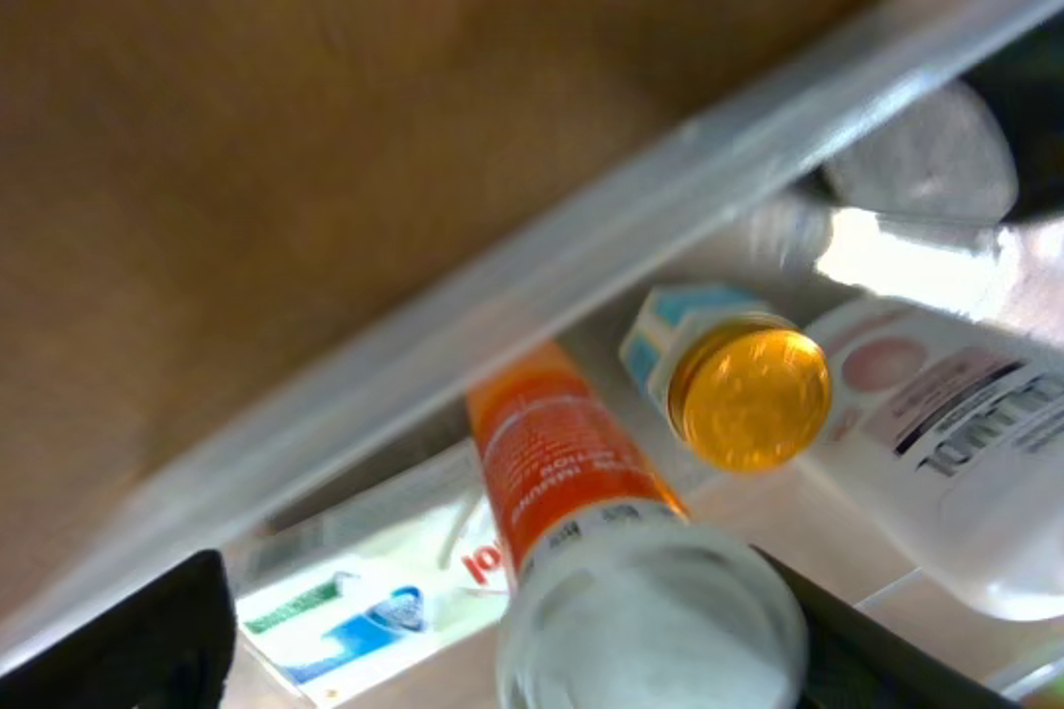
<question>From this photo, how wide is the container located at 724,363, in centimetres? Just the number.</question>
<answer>3.7</answer>
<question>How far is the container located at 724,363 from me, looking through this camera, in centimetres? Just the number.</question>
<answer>15.2</answer>
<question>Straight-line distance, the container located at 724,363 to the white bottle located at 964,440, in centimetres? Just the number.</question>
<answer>5.4</answer>
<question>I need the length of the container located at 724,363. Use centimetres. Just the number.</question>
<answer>5.9</answer>
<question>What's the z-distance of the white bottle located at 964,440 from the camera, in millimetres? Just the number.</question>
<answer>141</answer>
